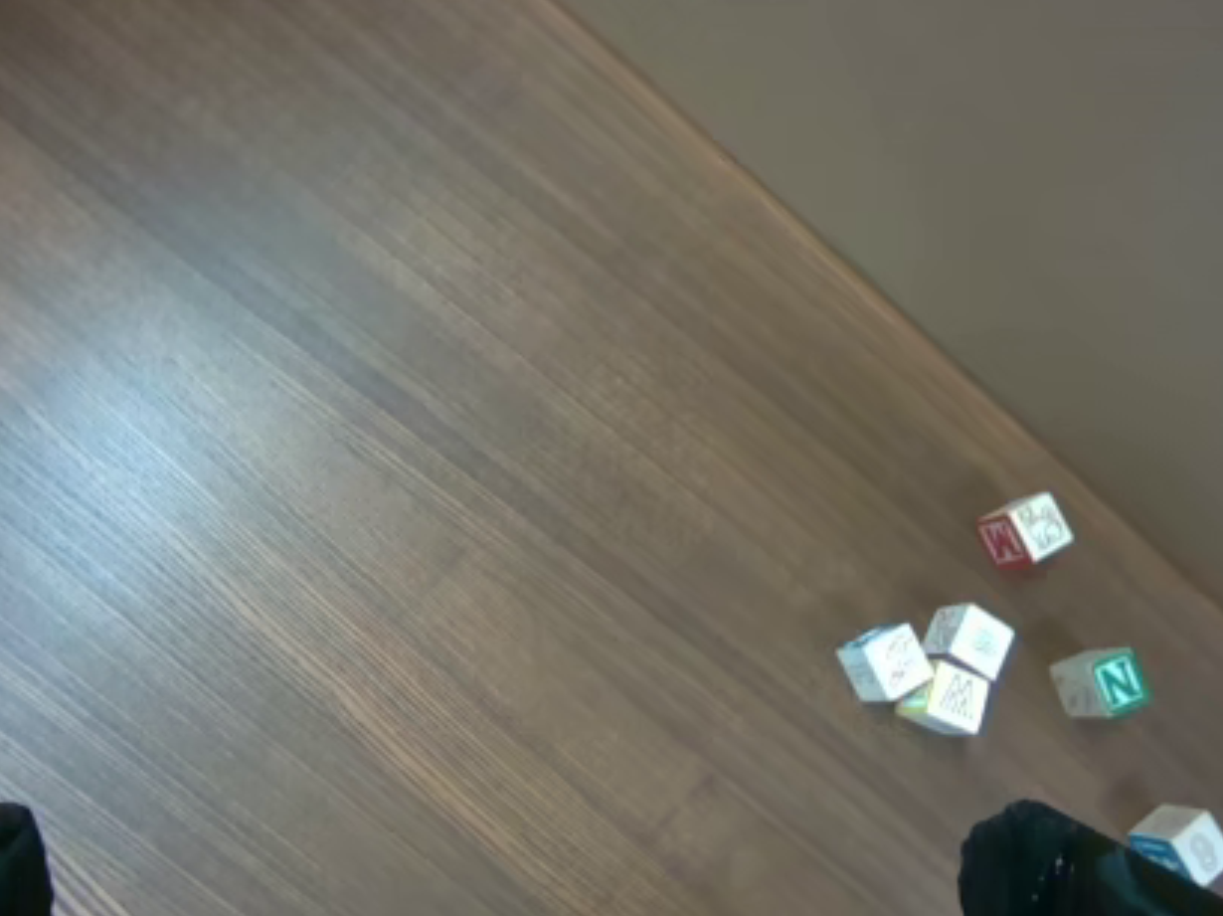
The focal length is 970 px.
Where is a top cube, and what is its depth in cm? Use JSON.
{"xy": [1021, 529], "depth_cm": 52.6}
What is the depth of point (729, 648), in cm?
50.6
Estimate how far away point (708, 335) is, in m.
0.546
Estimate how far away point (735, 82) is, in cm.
54.1
